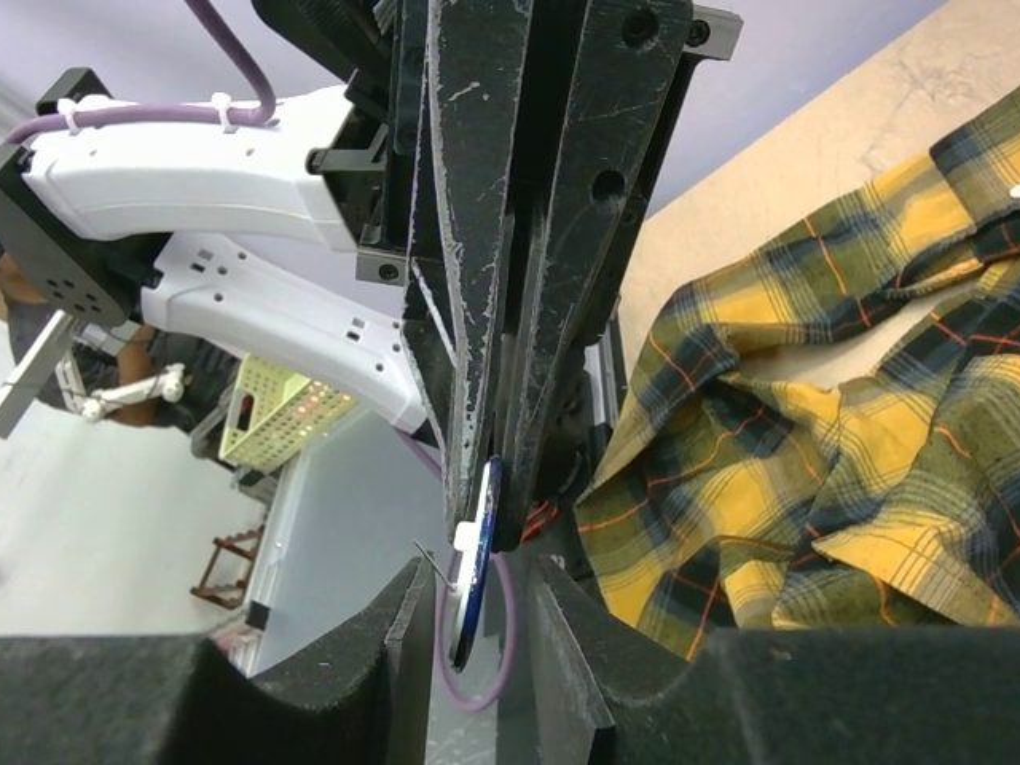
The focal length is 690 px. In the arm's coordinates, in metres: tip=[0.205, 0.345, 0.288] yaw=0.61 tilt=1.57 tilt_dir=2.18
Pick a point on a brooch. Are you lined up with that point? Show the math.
Brooch: at (474, 558)
Where the gripper would land if lowered vertically: below the image
Error right in the image ~ 0.002 m
Error up in the image ~ -0.003 m
Image right, in the arm's axes = (cos(yaw), sin(yaw)) = (cos(0.61), sin(0.61)) = (0.820, 0.573)
Image up, in the arm's axes = (-sin(yaw), cos(yaw)) = (-0.573, 0.820)
Move = error right * image right + error up * image up = 0.002 * (0.820, 0.573) + (-0.003) * (-0.573, 0.820) = (0.003, -0.001) m
New position = tip + move = (0.205, 0.345) + (0.003, -0.001) = (0.208, 0.344) m
Length of the move = sqrt(0.003**2 + (-0.001)**2) = 0.003 m
Lined up (within 0.02 m)? 0.003 < 0.02, so yes
